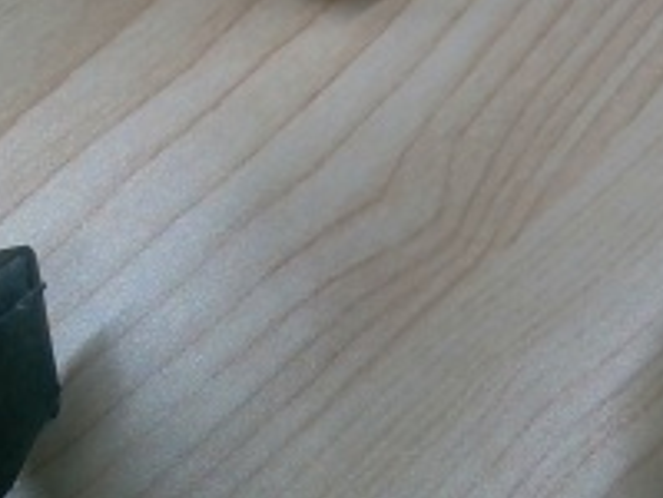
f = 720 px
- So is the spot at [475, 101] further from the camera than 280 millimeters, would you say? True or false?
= false
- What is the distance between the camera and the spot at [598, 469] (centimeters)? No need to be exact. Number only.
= 9
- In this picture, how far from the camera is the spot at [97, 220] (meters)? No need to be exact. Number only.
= 0.11
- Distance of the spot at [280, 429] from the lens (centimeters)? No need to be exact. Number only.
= 10
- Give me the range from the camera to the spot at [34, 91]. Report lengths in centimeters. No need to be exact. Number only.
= 12
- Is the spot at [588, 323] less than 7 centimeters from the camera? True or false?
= false
